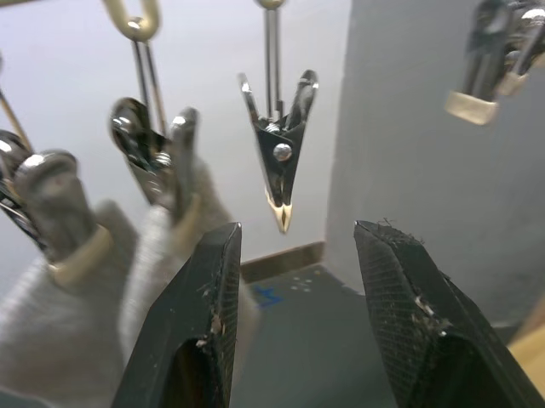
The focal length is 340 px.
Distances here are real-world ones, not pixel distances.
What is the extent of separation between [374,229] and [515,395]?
49mm

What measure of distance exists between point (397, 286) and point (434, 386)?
20 millimetres

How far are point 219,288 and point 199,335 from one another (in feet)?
0.038

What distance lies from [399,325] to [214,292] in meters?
0.040

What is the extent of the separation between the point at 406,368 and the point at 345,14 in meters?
0.930

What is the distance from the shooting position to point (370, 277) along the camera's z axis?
3.53 inches

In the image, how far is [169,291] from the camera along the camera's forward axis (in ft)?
0.225

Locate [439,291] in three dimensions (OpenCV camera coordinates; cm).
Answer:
(3.5, 1.8, 6.6)

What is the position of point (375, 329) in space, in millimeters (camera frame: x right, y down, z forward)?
(28, 33, 85)

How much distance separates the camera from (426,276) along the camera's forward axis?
6.9 centimetres

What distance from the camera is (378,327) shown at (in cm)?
8.3

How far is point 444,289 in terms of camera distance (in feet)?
0.219

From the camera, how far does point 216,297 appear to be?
0.222 ft

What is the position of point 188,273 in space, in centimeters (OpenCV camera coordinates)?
(-1.7, 1.6, 7.2)

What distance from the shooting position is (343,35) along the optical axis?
2.793 feet

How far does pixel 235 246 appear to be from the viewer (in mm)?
89

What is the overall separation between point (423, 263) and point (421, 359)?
0.020 meters

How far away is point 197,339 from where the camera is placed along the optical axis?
6.0 centimetres
